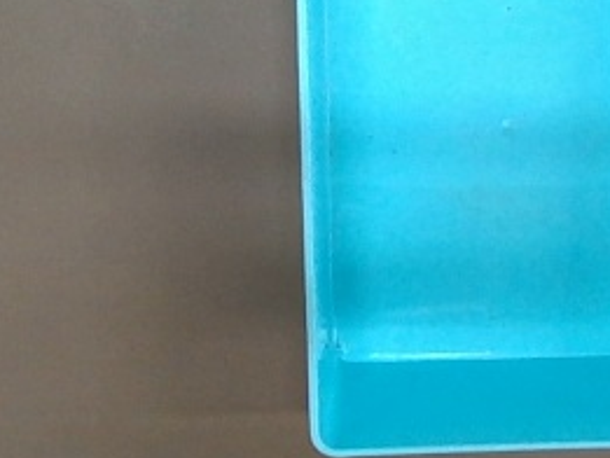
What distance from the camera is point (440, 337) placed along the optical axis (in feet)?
1.90

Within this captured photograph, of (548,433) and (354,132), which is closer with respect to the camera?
(548,433)

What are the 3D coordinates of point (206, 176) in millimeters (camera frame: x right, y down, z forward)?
(-58, -32, 551)

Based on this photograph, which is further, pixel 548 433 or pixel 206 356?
pixel 206 356

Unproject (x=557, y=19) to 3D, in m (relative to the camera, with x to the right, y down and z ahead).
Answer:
(0.149, -0.124, 0.520)

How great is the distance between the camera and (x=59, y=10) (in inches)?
20.75

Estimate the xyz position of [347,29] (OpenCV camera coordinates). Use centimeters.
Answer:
(2.5, -11.8, 52.7)

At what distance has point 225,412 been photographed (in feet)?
1.95

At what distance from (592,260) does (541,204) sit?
0.164 feet

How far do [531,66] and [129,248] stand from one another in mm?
268

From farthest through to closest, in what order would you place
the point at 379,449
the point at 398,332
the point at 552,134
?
the point at 398,332 > the point at 552,134 > the point at 379,449

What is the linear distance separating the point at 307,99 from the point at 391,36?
0.357 ft

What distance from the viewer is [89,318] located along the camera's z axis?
0.58 meters

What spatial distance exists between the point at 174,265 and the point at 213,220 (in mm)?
38

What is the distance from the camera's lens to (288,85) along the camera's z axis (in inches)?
21.04

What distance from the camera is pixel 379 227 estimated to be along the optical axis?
0.56 meters

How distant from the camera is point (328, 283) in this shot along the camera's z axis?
54.9 cm

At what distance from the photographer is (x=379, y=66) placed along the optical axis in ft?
1.75

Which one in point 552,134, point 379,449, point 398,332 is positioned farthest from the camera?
point 398,332

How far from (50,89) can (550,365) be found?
0.35 meters

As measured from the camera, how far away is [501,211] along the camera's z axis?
0.55 metres

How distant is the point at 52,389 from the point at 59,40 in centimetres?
22.1

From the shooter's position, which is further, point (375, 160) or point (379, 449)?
point (375, 160)
